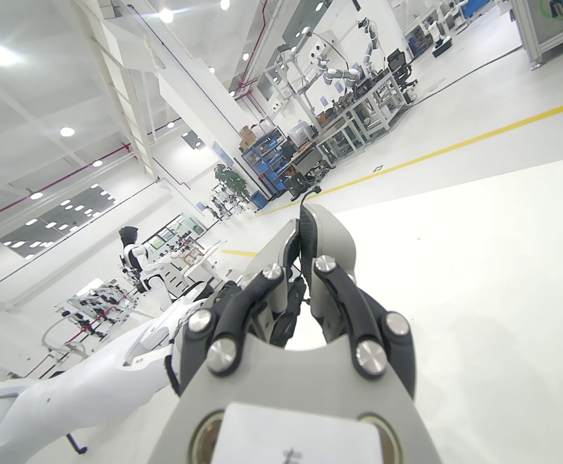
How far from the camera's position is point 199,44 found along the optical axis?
494.7cm

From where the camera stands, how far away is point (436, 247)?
0.387m

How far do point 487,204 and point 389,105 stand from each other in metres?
4.358

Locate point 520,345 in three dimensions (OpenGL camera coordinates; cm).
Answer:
(25.0, -14.4, -21.9)

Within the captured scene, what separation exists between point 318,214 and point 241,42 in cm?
754.3

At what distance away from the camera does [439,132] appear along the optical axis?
7.934 ft

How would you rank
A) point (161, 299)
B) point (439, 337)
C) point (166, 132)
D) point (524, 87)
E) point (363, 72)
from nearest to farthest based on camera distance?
1. point (439, 337)
2. point (524, 87)
3. point (161, 299)
4. point (363, 72)
5. point (166, 132)

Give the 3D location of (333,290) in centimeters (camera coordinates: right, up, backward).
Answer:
(1.5, -3.1, -8.2)

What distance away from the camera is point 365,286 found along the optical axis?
1.386ft

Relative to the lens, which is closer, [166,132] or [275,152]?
[275,152]

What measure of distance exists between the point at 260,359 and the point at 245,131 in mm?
5224

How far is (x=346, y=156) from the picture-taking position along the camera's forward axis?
13.888 ft

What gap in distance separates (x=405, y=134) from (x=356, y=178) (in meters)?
1.067

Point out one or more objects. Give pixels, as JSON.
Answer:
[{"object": "short dark strand", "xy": [302, 200]}]

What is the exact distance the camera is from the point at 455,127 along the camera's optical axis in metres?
2.258

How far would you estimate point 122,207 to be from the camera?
19.732 ft

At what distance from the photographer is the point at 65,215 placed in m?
5.523

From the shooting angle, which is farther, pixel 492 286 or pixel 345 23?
pixel 345 23
